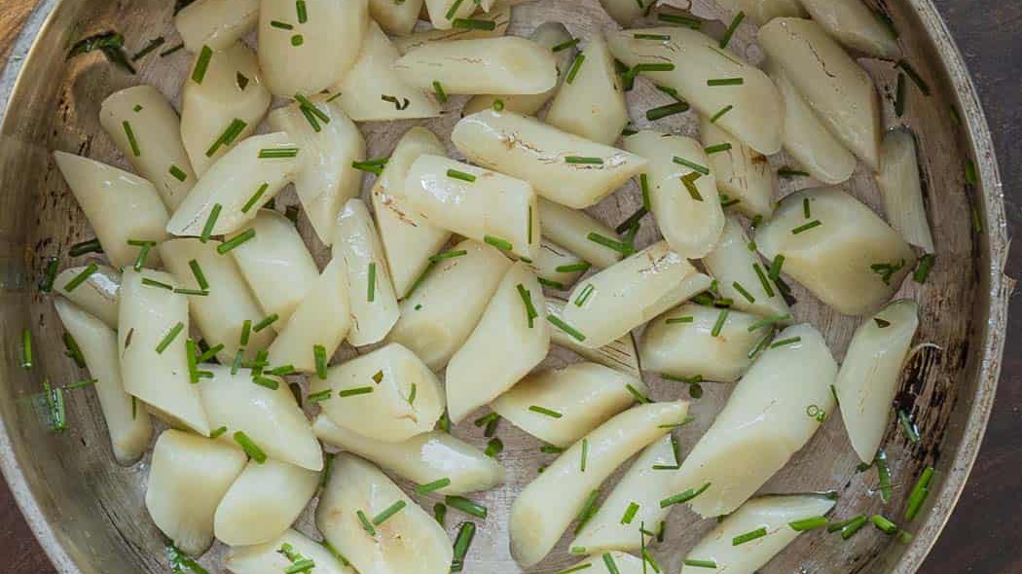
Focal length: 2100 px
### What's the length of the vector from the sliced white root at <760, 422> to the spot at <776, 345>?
0.021 meters.

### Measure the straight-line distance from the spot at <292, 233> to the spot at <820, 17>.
0.133 meters.

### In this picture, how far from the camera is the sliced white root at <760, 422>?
0.486 meters.

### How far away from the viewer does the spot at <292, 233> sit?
0.500 meters.

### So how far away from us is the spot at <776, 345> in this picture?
0.498 meters.

